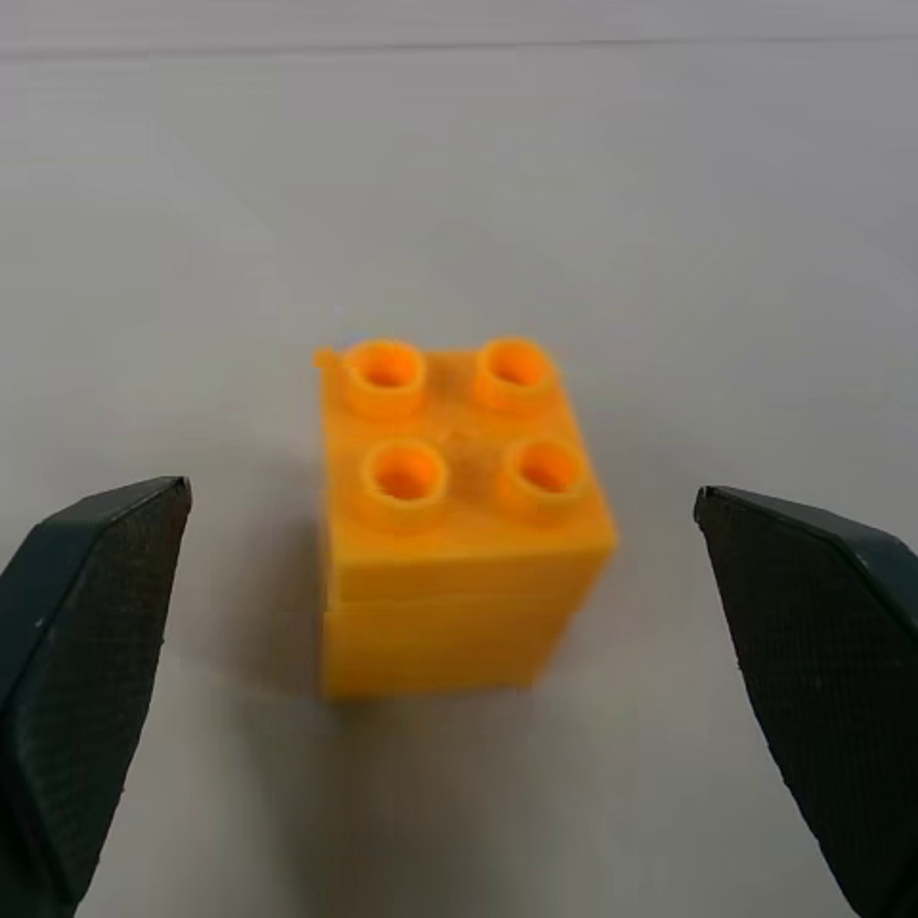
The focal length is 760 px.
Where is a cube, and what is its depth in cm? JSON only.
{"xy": [456, 505], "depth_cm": 9.2}
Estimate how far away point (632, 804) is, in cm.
9.9
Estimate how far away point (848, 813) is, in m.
0.068
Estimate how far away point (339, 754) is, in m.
0.105
